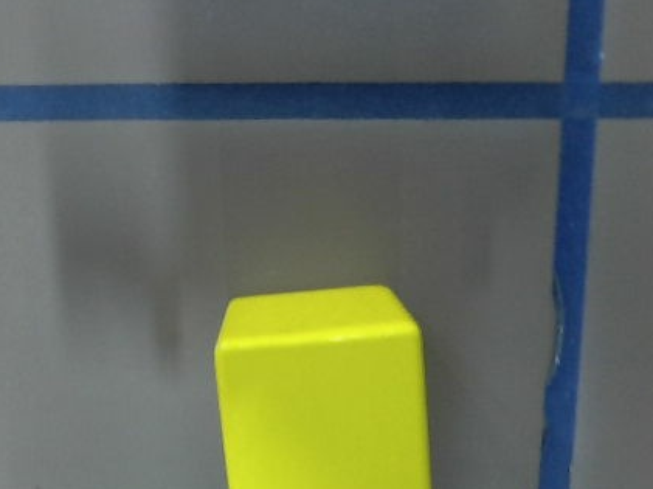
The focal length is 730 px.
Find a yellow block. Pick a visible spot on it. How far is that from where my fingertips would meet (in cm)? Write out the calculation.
Where the fingertips would meet: pixel (331, 460), depth ≈ 15.9 cm
Yellow block: pixel (320, 370), depth ≈ 17.2 cm
Forward = object depth − fingertip depth = 17.2 − 15.9 = 1.3 cm
Right of the fingertips ≈ -0.2 cm
Down from the fingertips ≈ -1.8 cm
Straight-line distance = √(forward² + right² + down²) = √(1.3² + (-0.2)² + (-1.8)²) = 2.2 cm
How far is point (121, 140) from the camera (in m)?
0.21
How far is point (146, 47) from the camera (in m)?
0.20
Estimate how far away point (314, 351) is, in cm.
17.1
